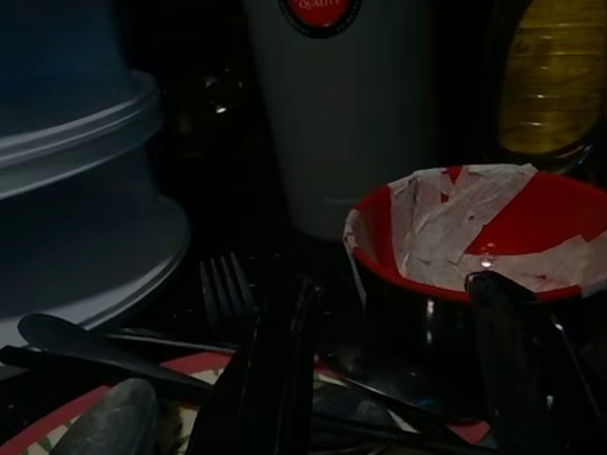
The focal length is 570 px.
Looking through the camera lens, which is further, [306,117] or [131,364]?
[306,117]

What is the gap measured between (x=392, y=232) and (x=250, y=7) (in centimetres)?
16.1

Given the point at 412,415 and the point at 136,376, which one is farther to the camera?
the point at 136,376

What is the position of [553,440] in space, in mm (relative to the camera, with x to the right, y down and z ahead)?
(31, 26, 69)

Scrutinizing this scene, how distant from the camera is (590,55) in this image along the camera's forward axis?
1.260 feet

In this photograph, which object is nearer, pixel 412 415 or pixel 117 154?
pixel 412 415

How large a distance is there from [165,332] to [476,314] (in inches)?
9.60

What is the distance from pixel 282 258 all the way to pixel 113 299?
0.354 ft

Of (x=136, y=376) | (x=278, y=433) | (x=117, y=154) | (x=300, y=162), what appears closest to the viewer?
(x=278, y=433)

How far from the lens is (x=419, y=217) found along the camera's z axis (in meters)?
0.304

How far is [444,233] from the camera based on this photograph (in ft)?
1.015

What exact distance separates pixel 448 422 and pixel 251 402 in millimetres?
151

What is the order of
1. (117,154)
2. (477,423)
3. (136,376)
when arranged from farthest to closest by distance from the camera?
(117,154), (136,376), (477,423)

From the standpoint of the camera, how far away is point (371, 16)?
31.3 cm

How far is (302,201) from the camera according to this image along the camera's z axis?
38.8 centimetres

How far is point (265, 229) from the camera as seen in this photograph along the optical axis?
418 mm

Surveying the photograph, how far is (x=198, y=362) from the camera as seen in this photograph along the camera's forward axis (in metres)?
0.265

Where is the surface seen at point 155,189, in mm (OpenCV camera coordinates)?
(-112, -30, 444)

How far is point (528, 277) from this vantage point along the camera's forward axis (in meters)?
0.283

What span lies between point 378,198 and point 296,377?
213mm

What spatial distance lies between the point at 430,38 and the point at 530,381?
302 mm

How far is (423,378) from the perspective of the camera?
0.744 ft

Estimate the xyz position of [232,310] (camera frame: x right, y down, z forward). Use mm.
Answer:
(-35, 41, 286)
